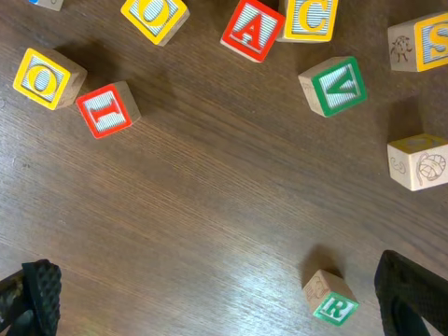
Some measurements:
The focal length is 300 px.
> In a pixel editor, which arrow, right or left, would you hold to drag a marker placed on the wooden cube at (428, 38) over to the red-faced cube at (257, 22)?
left
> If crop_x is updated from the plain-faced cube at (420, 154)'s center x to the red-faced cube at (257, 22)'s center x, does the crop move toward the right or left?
left
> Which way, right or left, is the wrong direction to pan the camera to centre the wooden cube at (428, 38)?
left
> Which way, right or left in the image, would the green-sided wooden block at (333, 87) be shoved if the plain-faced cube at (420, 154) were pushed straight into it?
left
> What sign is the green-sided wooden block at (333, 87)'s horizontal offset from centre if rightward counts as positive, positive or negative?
positive
